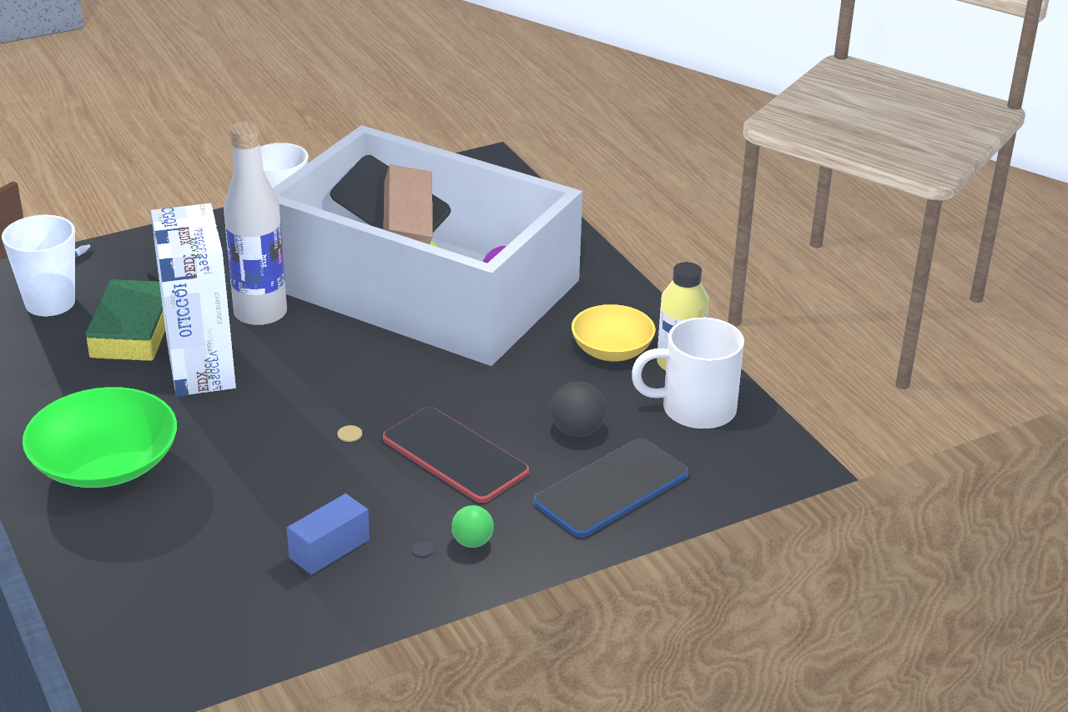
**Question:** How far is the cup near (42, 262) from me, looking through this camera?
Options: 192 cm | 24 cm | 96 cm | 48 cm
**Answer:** 192 cm

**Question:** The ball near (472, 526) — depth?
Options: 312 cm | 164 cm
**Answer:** 164 cm

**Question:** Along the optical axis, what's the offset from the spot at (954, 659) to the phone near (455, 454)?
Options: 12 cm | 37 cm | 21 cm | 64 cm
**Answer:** 64 cm

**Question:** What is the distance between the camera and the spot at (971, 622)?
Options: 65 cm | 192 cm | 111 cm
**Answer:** 111 cm

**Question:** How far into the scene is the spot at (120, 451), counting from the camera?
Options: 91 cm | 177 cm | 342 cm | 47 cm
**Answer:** 177 cm

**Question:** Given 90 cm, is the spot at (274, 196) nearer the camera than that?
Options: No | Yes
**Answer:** No

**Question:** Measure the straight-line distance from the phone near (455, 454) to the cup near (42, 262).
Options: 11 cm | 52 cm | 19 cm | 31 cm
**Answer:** 52 cm

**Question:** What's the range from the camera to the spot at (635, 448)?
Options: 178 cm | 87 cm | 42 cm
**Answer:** 178 cm

